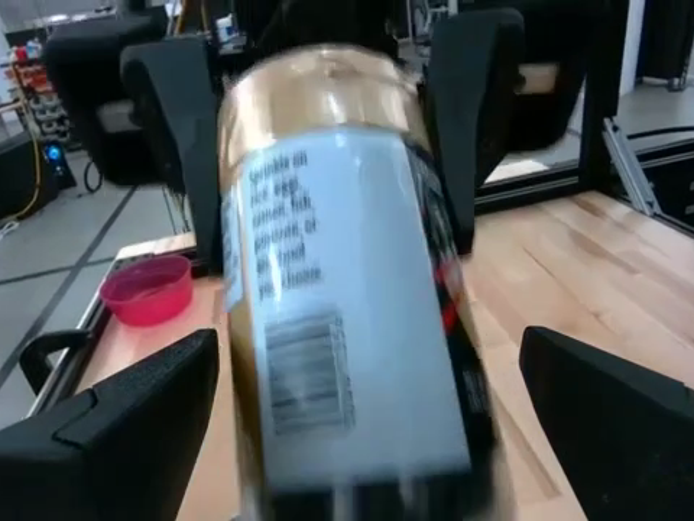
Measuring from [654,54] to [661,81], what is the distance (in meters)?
0.229

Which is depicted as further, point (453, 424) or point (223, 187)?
point (223, 187)

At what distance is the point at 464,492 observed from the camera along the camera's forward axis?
8.1cm

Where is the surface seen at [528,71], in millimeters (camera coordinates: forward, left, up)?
(172, -65, 68)

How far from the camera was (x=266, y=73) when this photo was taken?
0.111 metres

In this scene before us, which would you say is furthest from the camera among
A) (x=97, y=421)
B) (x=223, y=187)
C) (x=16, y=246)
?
(x=16, y=246)

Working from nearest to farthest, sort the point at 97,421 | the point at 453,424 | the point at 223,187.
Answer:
the point at 97,421 → the point at 453,424 → the point at 223,187

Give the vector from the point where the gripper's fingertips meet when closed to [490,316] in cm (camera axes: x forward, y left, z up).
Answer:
(38.2, -14.3, -3.8)

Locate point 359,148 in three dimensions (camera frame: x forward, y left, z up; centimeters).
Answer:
(10.0, -0.2, 2.4)

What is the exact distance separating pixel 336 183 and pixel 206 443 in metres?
0.365

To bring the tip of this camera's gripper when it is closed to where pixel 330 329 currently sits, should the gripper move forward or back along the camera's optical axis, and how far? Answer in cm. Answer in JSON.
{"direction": "back", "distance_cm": 2.3}

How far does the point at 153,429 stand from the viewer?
7.5 cm

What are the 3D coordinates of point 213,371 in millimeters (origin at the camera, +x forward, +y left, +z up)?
(102, 30, -24)

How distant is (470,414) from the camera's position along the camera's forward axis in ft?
0.283

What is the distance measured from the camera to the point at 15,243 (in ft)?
10.573

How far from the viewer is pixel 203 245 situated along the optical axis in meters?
0.116

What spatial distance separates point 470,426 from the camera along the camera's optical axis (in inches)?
3.35

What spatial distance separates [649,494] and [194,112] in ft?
0.457

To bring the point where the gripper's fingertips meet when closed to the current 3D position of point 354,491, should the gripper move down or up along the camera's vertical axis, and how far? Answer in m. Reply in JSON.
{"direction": "down", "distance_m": 0.019}

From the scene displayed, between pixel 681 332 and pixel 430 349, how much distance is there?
1.474 feet

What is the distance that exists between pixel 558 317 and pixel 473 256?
0.493 ft

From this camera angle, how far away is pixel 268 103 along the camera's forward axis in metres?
0.106

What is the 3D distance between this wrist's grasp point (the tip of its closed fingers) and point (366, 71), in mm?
64

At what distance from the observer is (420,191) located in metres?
0.102

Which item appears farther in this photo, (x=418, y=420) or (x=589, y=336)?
(x=589, y=336)

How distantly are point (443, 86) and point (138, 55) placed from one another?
0.094 m

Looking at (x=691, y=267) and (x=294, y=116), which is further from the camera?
(x=691, y=267)
